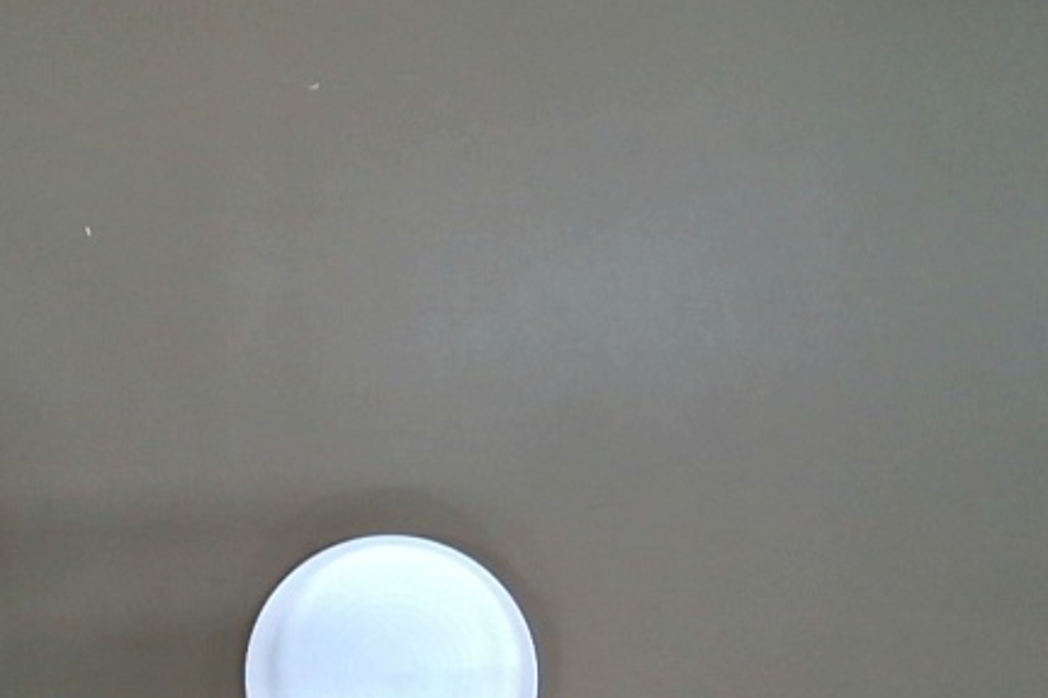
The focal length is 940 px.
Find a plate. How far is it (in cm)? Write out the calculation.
Location: (390, 643)
Edges: (246, 678), (536, 678)
Size in pixels = 536 - 246 = 290 px
Actual size: about 18.4 cm
Distance = focal length * actual size / size in pixels = 940 * 18.4 / 290 = 59.6 cm
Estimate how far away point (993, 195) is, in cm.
58.1
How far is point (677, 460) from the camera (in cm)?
59.8
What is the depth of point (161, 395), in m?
0.60
